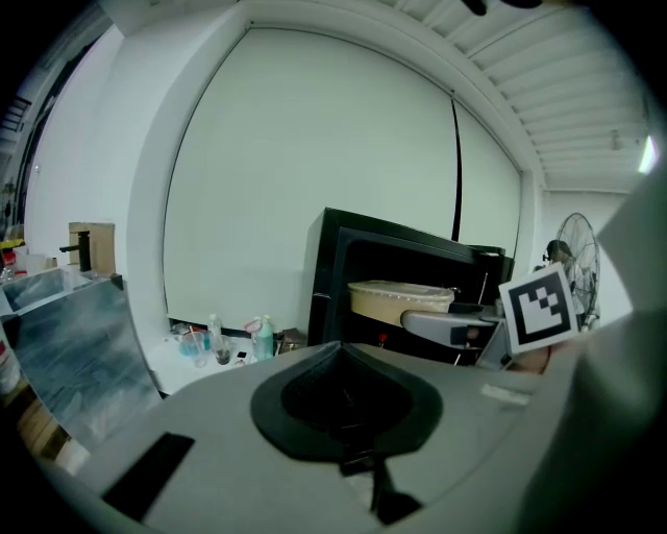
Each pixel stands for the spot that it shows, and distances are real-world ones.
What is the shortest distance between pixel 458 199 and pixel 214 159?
1497mm

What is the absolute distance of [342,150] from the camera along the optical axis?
69.8 centimetres

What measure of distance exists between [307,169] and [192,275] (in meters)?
0.770

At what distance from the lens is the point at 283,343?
702 mm

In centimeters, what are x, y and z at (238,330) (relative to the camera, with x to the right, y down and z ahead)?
(-52.9, 34.0, 73.2)

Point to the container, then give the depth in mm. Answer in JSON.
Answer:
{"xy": [401, 301], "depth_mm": 190}

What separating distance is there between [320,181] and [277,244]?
1.185ft

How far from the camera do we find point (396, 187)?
796 mm

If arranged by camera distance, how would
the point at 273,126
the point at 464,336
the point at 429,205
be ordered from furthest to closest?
the point at 429,205, the point at 273,126, the point at 464,336

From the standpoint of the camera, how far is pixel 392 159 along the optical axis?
0.766m

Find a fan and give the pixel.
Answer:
(572, 251)

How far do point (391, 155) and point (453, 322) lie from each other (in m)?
0.947

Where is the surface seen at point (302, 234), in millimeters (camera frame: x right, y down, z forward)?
(-160, -153, 720)

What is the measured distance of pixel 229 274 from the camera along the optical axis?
66.5 centimetres

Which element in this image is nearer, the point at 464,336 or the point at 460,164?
the point at 464,336

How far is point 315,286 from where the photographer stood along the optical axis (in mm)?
197

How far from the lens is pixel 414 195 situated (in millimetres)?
831

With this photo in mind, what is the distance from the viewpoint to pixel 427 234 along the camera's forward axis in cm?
22.5
